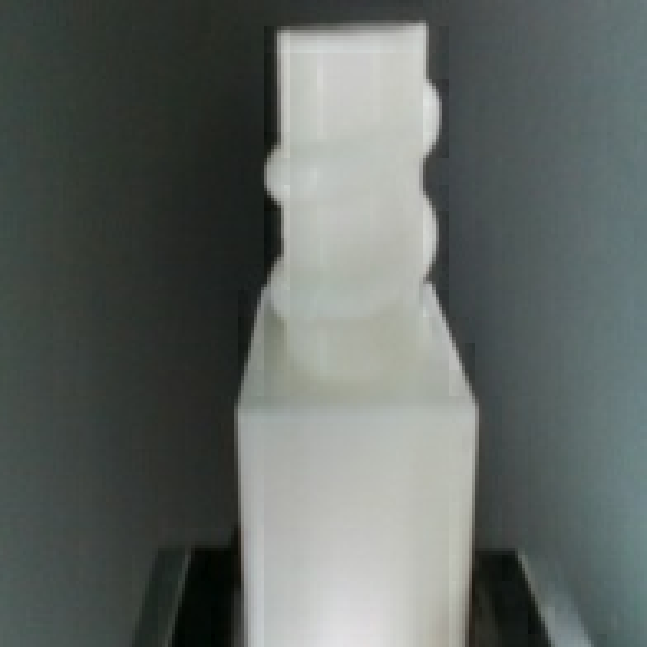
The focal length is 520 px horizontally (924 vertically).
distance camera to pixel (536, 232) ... 11 centimetres
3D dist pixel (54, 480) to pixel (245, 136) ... 7 centimetres
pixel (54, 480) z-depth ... 13 centimetres
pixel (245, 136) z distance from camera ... 11 centimetres
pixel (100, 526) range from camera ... 13 centimetres
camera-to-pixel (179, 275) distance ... 12 centimetres
